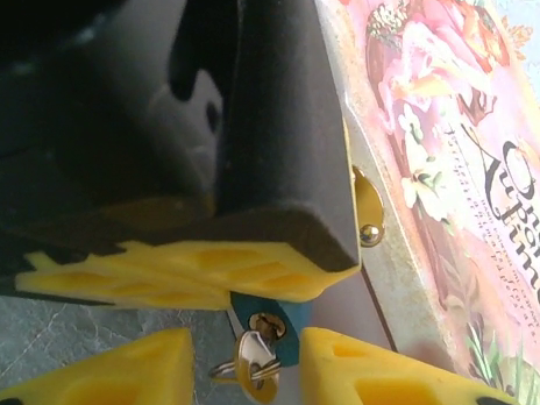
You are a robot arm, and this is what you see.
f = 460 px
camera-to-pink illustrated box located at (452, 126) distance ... 15.9 centimeters
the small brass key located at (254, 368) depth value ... 9.4 centimeters
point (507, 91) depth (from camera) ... 21.4 centimeters
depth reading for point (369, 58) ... 13.1 centimeters
